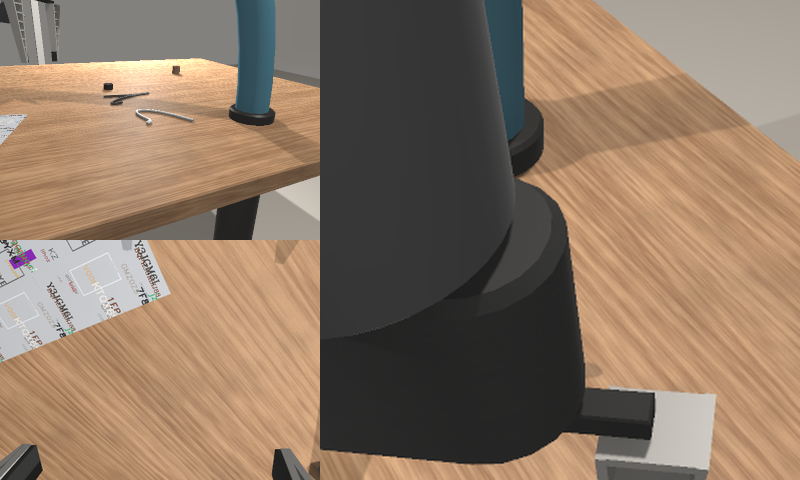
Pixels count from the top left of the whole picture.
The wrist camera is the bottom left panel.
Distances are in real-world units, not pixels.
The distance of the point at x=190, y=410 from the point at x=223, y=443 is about 4.0 cm.
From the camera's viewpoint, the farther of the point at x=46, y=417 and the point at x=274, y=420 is the point at x=46, y=417.
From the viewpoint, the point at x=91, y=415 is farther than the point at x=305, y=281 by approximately 8.4 cm.
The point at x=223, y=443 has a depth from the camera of 22.0 cm.
